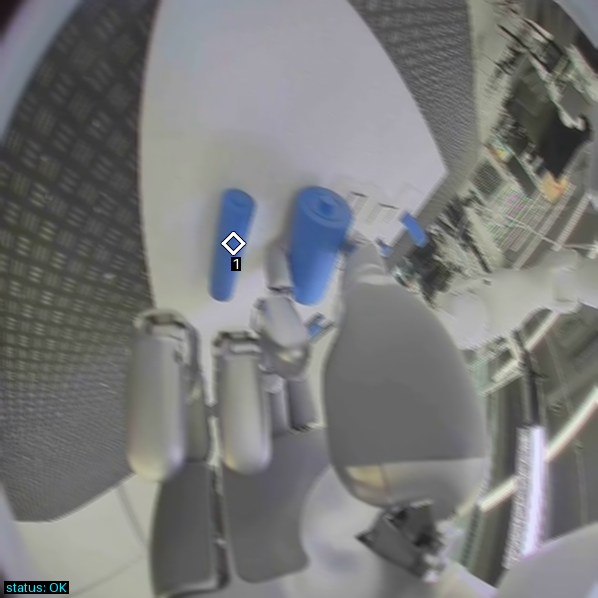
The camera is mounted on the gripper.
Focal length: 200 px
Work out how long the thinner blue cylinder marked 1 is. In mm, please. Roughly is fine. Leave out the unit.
48
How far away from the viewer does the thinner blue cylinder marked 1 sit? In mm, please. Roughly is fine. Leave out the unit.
78
